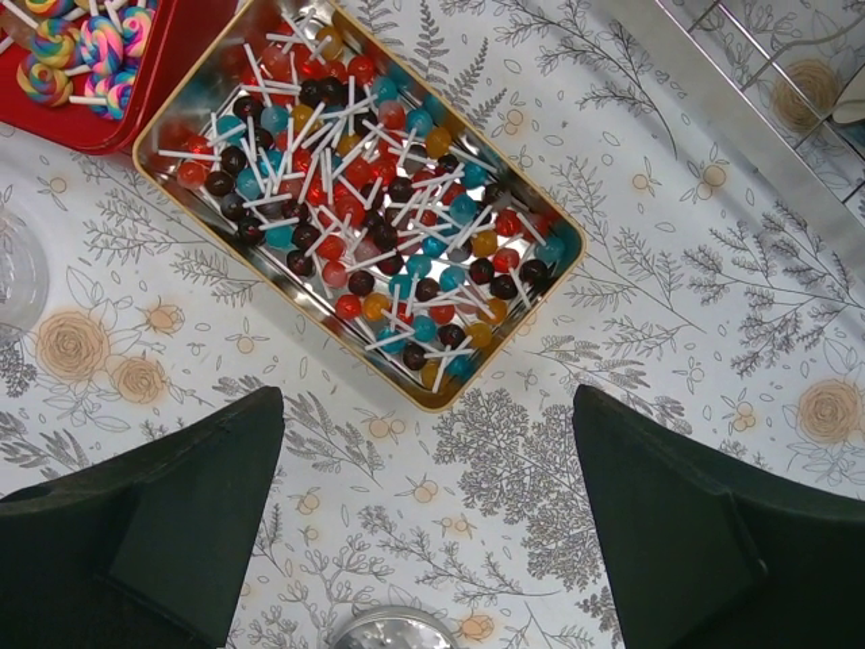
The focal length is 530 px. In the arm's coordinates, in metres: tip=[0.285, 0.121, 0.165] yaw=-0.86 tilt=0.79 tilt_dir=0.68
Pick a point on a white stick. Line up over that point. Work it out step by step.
White stick: at (253, 64)
Where the gripper would land: (424, 344)
Offset right in the picture ≈ -0.084 m
Offset up in the picture ≈ 0.141 m
Picture right, in the arm's axes = (cos(yaw), sin(yaw)) = (cos(-0.86), sin(-0.86)) = (0.652, -0.758)
Picture up, in the arm's axes = (-sin(yaw), cos(yaw)) = (0.758, 0.652)
Move = offset right · picture right + offset up · picture up = -0.084 · (0.652, -0.758) + 0.141 · (0.758, 0.652) = (0.052, 0.156) m
New position = tip + move = (0.285, 0.121) + (0.052, 0.156) = (0.337, 0.277) m
Length of the move = √(0.052² + 0.156²) = 0.164 m
Lined up already (within 0.02 m)? 0.164 ≥ 0.02, so no
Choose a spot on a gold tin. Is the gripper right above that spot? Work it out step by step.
Gold tin: at (208, 88)
Where the gripper would land: (424, 344)
Offset right in the picture ≈ -0.104 m
Offset up in the picture ≈ 0.128 m
Picture right, in the arm's axes = (cos(yaw), sin(yaw)) = (cos(-0.86), sin(-0.86)) = (0.652, -0.758)
Picture up, in the arm's axes = (-sin(yaw), cos(yaw)) = (0.758, 0.652)
Move = offset right · picture right + offset up · picture up = -0.104 · (0.652, -0.758) + 0.128 · (0.758, 0.652) = (0.029, 0.162) m
New position = tip + move = (0.285, 0.121) + (0.029, 0.162) = (0.314, 0.283) m
Length of the move = √(0.029² + 0.162²) = 0.165 m
Lined up (within 0.02 m)? 0.165 ≥ 0.02, so no
